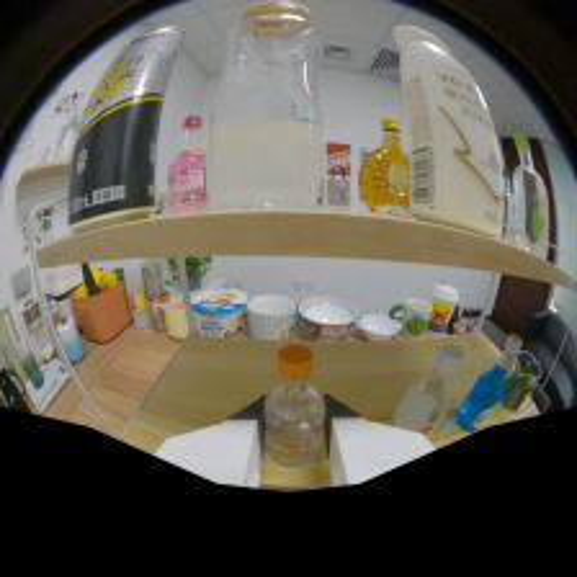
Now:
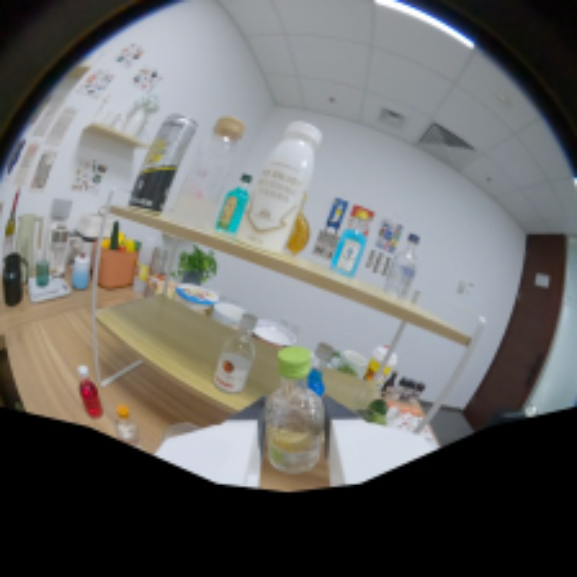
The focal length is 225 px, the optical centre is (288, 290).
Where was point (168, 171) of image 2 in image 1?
[144, 104]
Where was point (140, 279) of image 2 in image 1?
[140, 311]
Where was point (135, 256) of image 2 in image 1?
[122, 288]
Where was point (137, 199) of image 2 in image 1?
[84, 199]
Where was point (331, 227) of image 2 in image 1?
hidden
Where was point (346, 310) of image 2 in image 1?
hidden
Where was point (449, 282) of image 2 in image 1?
hidden
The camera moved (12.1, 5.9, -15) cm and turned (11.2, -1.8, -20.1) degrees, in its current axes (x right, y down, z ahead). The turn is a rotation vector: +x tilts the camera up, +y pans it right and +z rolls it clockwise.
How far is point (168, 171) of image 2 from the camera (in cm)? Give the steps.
In image 1: (144, 104)
Lens distortion: too large to triangulate
Depth by eye ≈ 23.0 cm
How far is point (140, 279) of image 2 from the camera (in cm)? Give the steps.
In image 1: (140, 311)
Lens distortion: too large to triangulate
Depth by eye ≈ 71.0 cm
